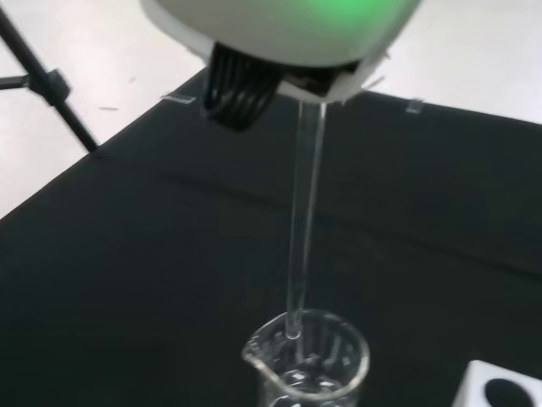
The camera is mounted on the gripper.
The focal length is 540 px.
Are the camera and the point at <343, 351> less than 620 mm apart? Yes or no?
Yes
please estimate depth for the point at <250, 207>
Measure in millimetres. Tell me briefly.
The point at <250, 207> sits about 605 mm away.
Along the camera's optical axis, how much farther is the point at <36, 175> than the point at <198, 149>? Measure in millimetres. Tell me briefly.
Just about 963 mm.
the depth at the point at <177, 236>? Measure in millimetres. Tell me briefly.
561 mm or so.
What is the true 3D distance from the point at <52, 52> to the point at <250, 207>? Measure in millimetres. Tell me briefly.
roughly 2228 mm
